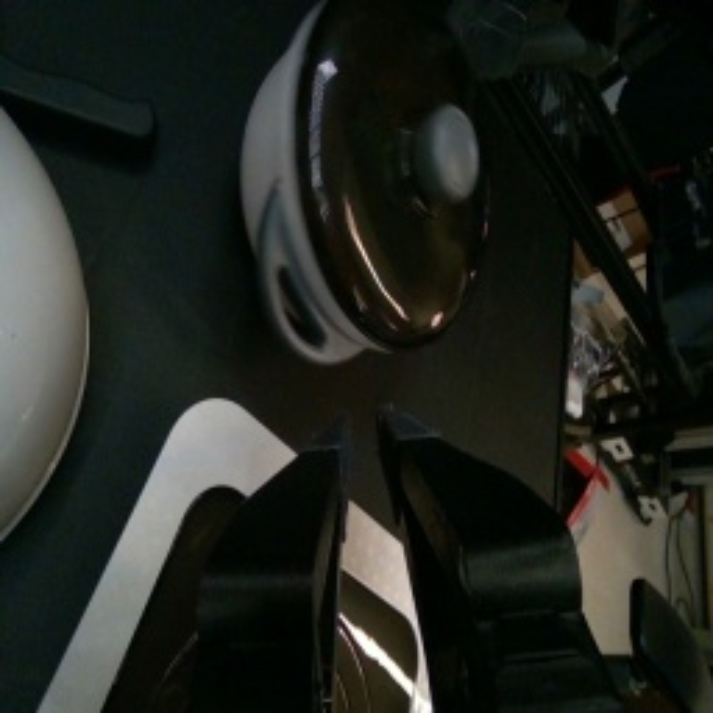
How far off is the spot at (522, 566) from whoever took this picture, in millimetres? Somewhere near 71 millimetres.
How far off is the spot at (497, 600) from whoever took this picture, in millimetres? Somewhere near 71 millimetres.
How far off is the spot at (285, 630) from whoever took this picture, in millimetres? Somewhere near 69 millimetres.
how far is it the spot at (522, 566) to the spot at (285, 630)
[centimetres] I'd say 3.9 centimetres.
